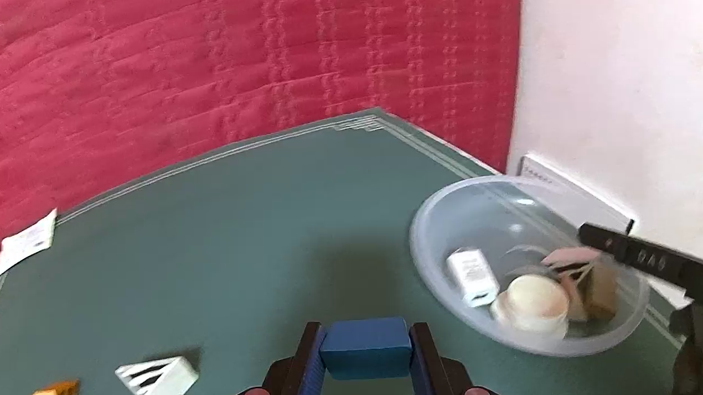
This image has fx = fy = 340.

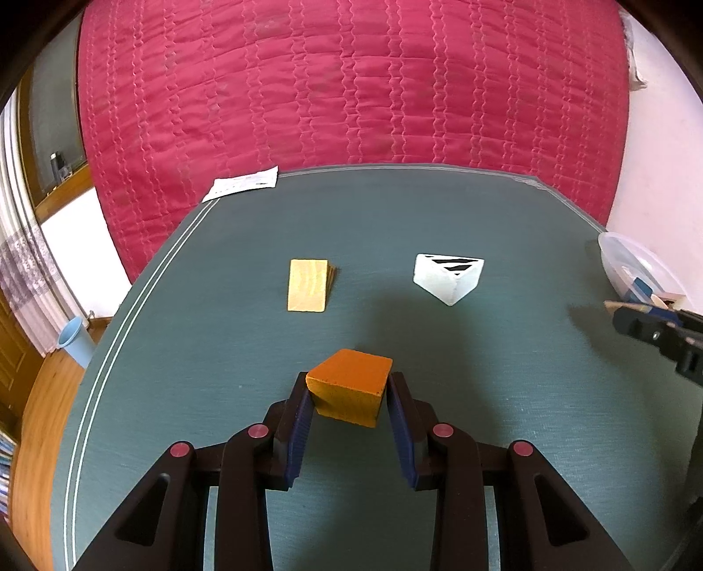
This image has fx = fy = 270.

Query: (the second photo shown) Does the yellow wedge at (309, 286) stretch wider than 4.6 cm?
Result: no
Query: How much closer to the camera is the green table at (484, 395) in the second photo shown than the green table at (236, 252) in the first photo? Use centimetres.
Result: 17.2 cm
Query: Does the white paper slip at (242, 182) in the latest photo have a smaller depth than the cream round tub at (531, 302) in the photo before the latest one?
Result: no
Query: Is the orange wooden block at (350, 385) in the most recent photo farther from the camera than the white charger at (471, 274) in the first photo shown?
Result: no
